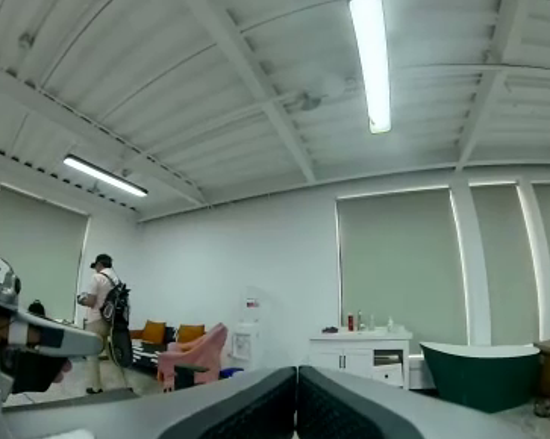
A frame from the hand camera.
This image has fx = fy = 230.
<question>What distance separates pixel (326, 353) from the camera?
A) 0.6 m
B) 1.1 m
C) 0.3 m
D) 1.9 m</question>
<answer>D</answer>
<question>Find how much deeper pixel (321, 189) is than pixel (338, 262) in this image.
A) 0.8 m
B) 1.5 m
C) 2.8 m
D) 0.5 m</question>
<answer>D</answer>
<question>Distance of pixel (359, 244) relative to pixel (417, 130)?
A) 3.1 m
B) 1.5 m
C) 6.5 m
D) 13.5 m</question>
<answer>B</answer>
